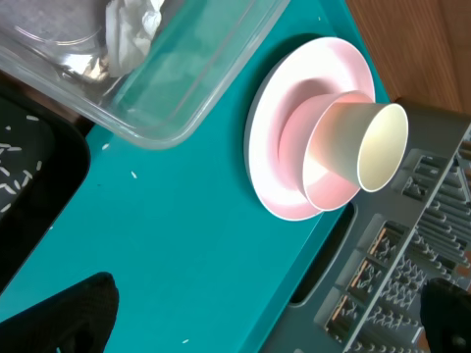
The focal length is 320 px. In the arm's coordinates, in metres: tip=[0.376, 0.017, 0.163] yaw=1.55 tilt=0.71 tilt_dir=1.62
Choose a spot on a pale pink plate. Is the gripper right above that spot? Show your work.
Pale pink plate: pixel (325, 69)
Where the gripper would land: (104, 148)
Gap right in the picture ≈ 0.204 m
Gap up in the picture ≈ 0.043 m
Picture right, in the arm's axes = (cos(yaw), sin(yaw)) = (cos(1.55), sin(1.55)) = (0.021, 1.000)
Picture up, in the arm's axes = (-sin(yaw), cos(yaw)) = (-1.000, 0.021)
Move = gap right · picture right + gap up · picture up = 0.204 · (0.021, 1.000) + 0.043 · (-1.000, 0.021) = (-0.039, 0.205) m
Target = tip + move = (0.376, 0.017) + (-0.039, 0.205) = (0.337, 0.222) m
Distance to move = √((-0.039)² + 0.205²) = 0.209 m
Lined up (within 0.02 m)? 0.209 ≥ 0.02, so no
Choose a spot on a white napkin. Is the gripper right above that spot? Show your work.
White napkin: pixel (133, 15)
Where the gripper would land: (104, 148)
Gap right in the picture ≈ 0.018 m
Gap up in the picture ≈ 0.080 m
Picture right, in the arm's axes = (cos(yaw), sin(yaw)) = (cos(1.55), sin(1.55)) = (0.021, 1.000)
Picture up, in the arm's axes = (-sin(yaw), cos(yaw)) = (-1.000, 0.021)
Move = gap right · picture right + gap up · picture up = 0.018 · (0.021, 1.000) + 0.080 · (-1.000, 0.021) = (-0.080, 0.020) m
Target = tip + move = (0.376, 0.017) + (-0.080, 0.020) = (0.296, 0.037) m
Distance to move = √((-0.080)² + 0.020²) = 0.082 m
Lined up (within 0.02 m)? 0.082 ≥ 0.02, so no
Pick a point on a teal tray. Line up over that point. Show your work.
Teal tray: pixel (205, 259)
Where the gripper would land: (104, 148)
Gap right in the picture ≈ 0.069 m
Gap up in the picture ≈ -0.127 m
Picture right, in the arm's axes = (cos(yaw), sin(yaw)) = (cos(1.55), sin(1.55)) = (0.021, 1.000)
Picture up, in the arm's axes = (-sin(yaw), cos(yaw)) = (-1.000, 0.021)
Move = gap right · picture right + gap up · picture up = 0.069 · (0.021, 1.000) + (-0.127) · (-1.000, 0.021) = (0.128, 0.066) m
Target = tip + move = (0.376, 0.017) + (0.128, 0.066) = (0.504, 0.083) m
Distance to move = √(0.128² + 0.066²) = 0.144 m
Lined up already (within 0.02 m)? 0.144 ≥ 0.02, so no
